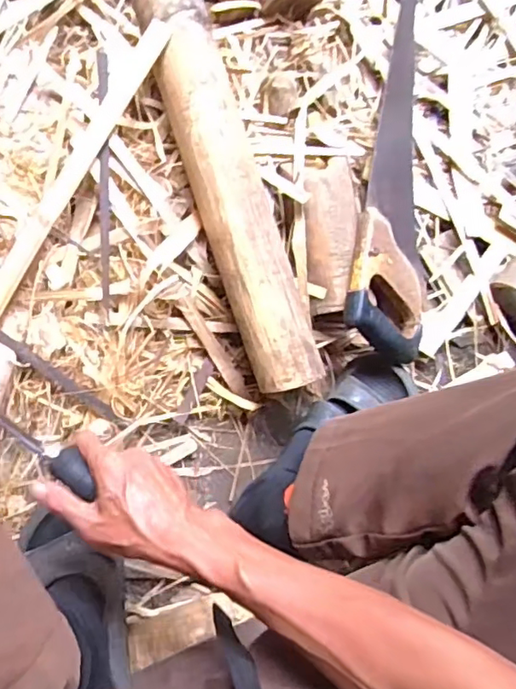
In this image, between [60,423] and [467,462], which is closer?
[467,462]

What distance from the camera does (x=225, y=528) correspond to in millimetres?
420

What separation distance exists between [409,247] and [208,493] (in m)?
0.38

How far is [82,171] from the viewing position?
22.25 inches

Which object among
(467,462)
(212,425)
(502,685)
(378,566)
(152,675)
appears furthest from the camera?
(212,425)

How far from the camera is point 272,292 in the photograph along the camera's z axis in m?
0.58

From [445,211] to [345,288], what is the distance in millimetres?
185

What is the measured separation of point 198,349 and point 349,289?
0.592 feet

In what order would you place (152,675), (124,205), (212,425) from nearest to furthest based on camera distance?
(152,675) < (124,205) < (212,425)

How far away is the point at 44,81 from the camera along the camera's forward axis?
23.95 inches

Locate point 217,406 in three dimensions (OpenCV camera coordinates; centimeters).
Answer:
(-4.8, 7.1, 64.8)

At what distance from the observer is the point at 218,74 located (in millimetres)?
574

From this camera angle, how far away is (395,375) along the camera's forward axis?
0.67 meters

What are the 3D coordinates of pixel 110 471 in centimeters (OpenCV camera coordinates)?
(-11.4, 9.8, 43.3)

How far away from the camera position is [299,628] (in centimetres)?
36.5

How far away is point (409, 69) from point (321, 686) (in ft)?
2.21

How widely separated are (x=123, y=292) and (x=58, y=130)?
185 mm

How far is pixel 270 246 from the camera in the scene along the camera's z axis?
1.907 feet

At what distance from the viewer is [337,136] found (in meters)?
0.67

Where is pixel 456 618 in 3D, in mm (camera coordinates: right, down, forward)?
(128, 178, 379)

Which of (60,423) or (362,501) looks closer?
(362,501)

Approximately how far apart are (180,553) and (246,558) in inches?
1.84

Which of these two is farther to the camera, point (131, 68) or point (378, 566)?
point (131, 68)
